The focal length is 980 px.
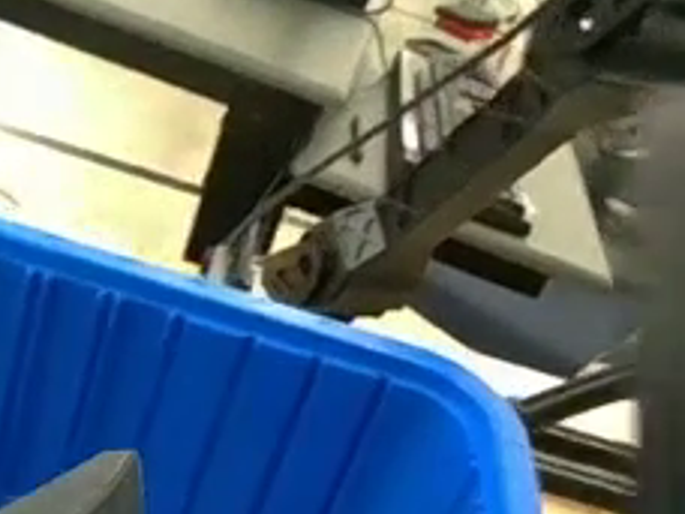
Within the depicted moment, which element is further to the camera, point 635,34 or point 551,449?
point 551,449

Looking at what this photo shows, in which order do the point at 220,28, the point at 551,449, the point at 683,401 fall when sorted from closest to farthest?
the point at 683,401
the point at 551,449
the point at 220,28

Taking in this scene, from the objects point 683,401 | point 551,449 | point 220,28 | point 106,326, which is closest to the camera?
point 683,401

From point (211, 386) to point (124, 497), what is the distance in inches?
13.81

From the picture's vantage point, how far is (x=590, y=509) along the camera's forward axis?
2.453 ft

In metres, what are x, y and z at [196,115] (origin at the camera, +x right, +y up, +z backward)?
(-0.496, 0.475, -3.342)

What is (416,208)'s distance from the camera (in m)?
0.623

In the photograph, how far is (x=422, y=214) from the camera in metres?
0.617

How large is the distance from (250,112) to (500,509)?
0.657 metres

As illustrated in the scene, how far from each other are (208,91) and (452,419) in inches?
24.00

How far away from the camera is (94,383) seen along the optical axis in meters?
0.442

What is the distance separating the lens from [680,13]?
47.7cm

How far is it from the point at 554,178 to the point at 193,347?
0.830 m

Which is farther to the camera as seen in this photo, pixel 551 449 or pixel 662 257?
pixel 551 449

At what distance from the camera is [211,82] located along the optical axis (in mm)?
963

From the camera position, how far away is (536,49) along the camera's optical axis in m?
0.535

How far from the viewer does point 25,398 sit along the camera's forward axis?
0.446 metres

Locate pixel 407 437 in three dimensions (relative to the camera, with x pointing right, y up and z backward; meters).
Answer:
(0.030, -0.084, -0.451)

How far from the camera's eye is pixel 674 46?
1.580 ft

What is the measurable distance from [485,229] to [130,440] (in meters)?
0.584

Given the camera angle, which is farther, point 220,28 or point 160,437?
point 220,28

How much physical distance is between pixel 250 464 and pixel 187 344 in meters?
0.070

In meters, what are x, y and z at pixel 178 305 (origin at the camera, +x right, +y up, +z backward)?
(-0.073, -0.022, -0.432)
